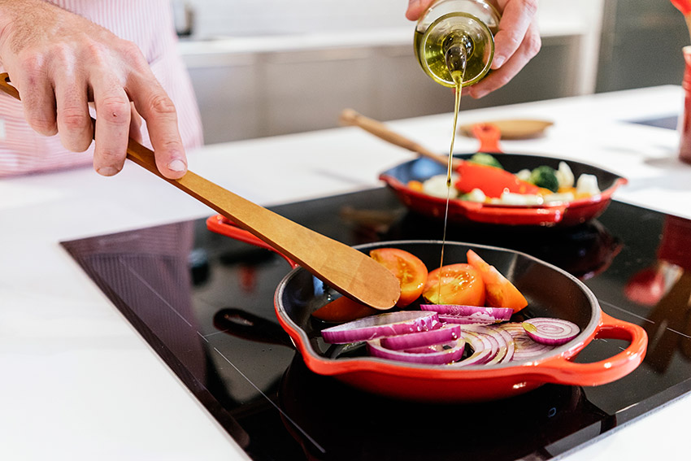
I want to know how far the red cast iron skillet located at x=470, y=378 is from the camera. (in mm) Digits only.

680

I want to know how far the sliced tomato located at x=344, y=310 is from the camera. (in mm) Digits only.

836

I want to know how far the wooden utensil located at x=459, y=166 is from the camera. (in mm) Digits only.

1218

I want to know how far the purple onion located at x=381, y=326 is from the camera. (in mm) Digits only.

758

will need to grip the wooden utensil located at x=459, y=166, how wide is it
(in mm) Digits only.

60

